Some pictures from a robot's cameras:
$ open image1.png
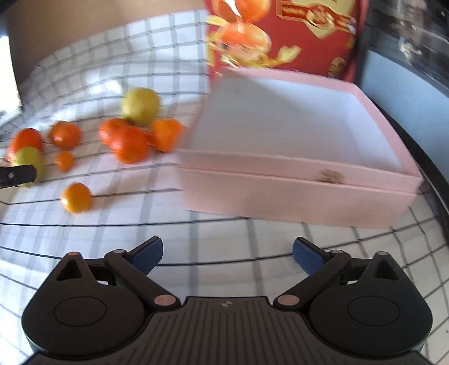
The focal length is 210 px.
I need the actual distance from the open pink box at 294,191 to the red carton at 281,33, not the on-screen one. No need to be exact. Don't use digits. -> twenty-four centimetres
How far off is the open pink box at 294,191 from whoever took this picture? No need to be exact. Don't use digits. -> fifteen centimetres
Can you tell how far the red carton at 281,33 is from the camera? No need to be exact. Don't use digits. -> twenty-three centimetres
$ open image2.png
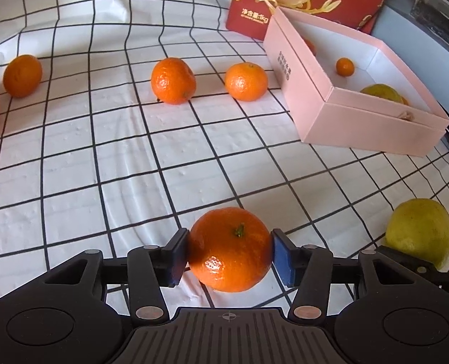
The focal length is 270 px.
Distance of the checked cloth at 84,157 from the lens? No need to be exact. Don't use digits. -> nineteen centimetres
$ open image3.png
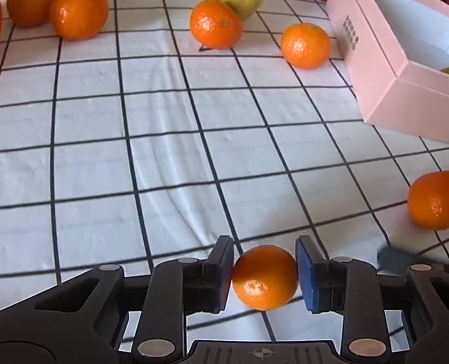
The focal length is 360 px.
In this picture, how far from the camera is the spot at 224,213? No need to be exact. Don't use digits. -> twenty centimetres
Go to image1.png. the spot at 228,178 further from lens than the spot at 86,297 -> yes
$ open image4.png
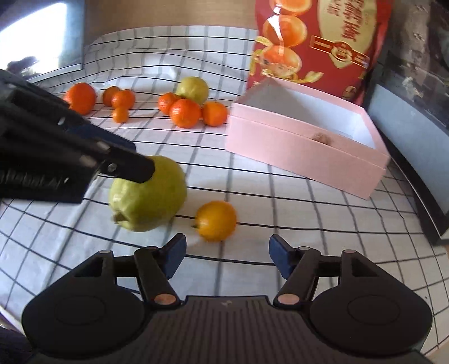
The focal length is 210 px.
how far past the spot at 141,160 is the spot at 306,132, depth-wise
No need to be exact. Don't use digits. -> nine centimetres
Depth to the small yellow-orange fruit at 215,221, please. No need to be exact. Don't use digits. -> sixteen centimetres
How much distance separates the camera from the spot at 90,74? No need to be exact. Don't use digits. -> forty-one centimetres
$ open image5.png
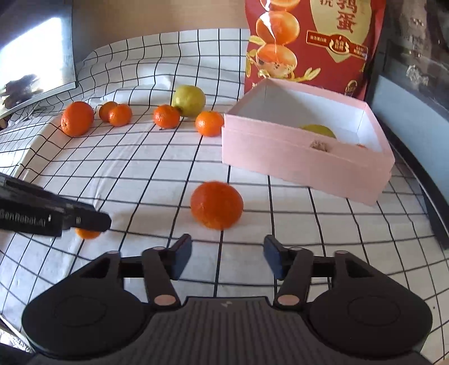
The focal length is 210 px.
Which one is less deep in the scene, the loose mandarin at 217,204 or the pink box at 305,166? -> the loose mandarin
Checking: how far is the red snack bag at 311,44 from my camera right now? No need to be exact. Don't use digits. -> twenty-eight centimetres
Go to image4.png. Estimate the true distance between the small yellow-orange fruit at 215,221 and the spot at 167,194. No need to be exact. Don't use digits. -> four centimetres
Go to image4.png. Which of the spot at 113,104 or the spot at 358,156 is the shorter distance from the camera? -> the spot at 358,156
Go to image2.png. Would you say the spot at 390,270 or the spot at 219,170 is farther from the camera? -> the spot at 219,170
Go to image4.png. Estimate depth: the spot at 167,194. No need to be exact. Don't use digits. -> fifteen centimetres
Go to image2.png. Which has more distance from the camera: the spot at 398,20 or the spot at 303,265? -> the spot at 398,20
